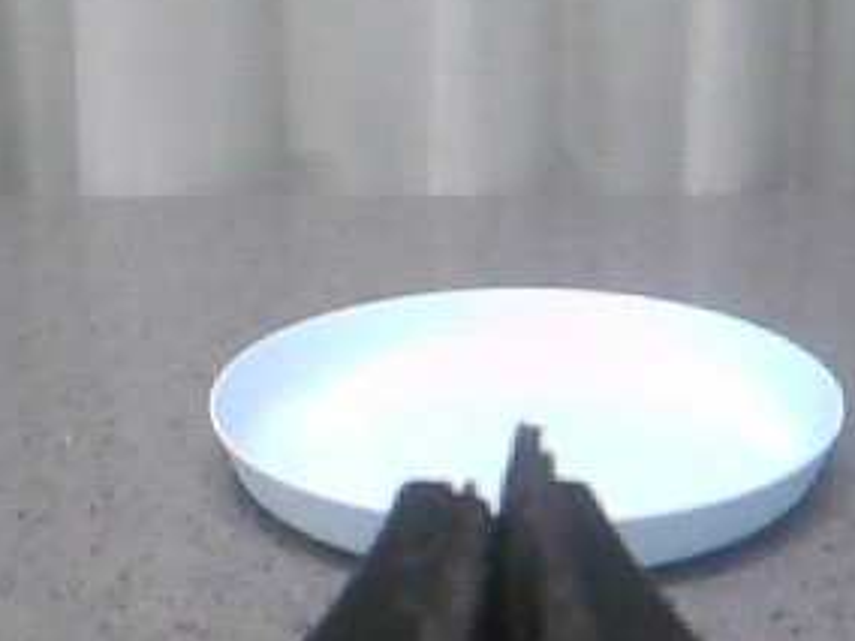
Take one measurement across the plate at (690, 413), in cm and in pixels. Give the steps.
Physical span ≈ 17.8 cm
Opposite edges: (211, 410), (834, 436)
Apparent span = √((834 - 211)² + (436 - 410)²) = 624 px
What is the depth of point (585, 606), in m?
0.095
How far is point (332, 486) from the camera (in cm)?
41.7
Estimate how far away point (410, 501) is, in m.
0.115
